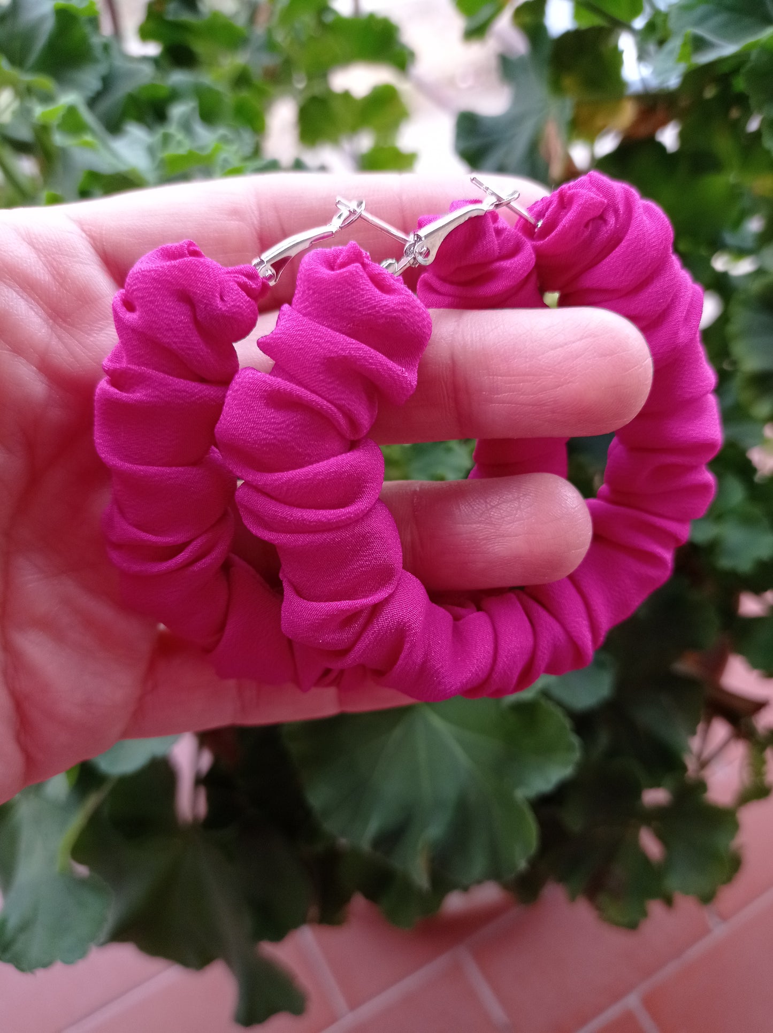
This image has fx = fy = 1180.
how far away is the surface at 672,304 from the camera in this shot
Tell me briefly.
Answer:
Approximately 144 millimeters.
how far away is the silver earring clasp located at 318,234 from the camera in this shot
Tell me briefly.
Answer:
Approximately 143 millimeters.
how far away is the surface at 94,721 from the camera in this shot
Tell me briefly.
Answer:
Approximately 165 millimeters.
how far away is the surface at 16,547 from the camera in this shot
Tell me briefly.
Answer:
Approximately 158 millimeters.
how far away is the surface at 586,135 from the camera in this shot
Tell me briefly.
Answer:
Approximately 207 millimeters.
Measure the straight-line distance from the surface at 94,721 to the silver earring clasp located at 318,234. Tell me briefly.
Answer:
Around 74 millimeters, point to point.
